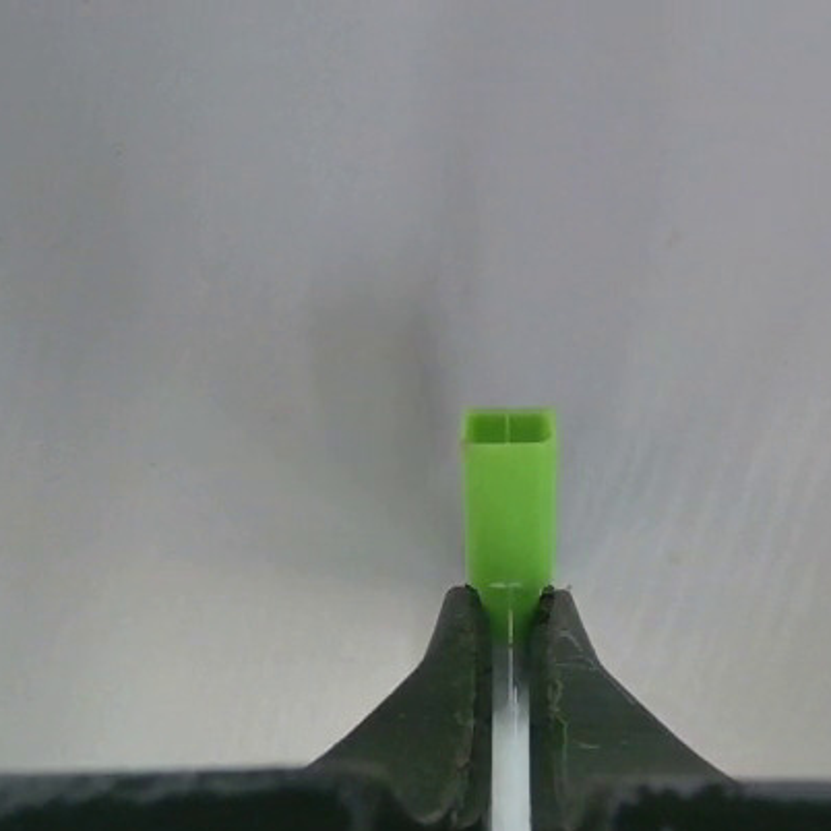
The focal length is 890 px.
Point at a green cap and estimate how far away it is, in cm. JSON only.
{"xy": [507, 439], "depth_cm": 13.0}
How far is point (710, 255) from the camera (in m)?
0.146
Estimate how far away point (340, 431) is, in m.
0.151
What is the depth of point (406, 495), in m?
0.155
